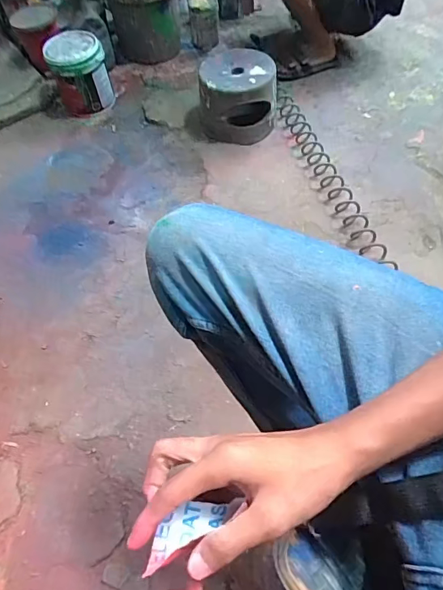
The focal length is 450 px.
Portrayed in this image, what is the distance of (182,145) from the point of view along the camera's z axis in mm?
1473

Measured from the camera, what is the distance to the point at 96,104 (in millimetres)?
1573

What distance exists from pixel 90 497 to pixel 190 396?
0.283 meters

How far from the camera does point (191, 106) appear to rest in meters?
1.570

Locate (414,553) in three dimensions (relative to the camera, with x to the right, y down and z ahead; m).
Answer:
(0.128, 0.172, 0.297)

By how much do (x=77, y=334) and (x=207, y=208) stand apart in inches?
30.14

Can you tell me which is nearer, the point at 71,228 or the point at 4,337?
the point at 4,337

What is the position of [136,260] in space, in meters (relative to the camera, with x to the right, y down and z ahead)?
(-0.229, -0.094, 1.204)

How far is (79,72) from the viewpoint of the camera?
57.44 inches

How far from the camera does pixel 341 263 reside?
37.9 cm

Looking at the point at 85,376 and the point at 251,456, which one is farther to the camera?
the point at 85,376

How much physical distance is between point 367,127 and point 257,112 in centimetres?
36.7

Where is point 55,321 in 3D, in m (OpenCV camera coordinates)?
(-0.415, 0.066, 1.112)

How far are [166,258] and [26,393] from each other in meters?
0.778

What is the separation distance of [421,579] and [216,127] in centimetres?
136.9

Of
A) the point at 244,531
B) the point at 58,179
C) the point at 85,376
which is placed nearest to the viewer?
the point at 244,531

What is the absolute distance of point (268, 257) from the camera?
0.383 meters

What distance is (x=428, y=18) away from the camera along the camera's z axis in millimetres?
1827

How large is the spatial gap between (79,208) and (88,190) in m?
0.084

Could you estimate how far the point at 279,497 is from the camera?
0.858 ft

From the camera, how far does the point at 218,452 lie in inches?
11.08

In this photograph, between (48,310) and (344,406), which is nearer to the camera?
(344,406)

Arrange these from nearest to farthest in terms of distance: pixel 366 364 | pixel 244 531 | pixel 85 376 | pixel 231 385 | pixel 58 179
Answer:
pixel 244 531, pixel 366 364, pixel 231 385, pixel 85 376, pixel 58 179
